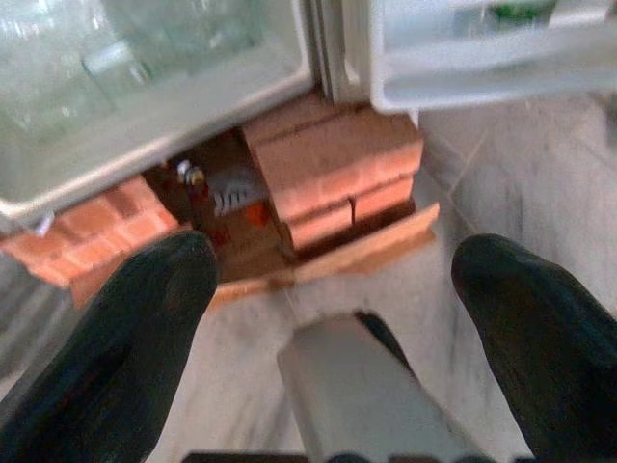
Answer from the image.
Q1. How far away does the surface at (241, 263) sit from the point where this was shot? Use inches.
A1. 25.0 in

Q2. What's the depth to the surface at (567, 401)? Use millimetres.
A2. 63 mm

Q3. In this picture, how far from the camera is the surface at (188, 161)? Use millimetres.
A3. 726 mm

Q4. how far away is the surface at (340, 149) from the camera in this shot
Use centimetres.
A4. 49.0 cm

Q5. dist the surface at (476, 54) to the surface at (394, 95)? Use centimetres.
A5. 7.7 cm

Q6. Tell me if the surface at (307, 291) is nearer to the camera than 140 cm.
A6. yes

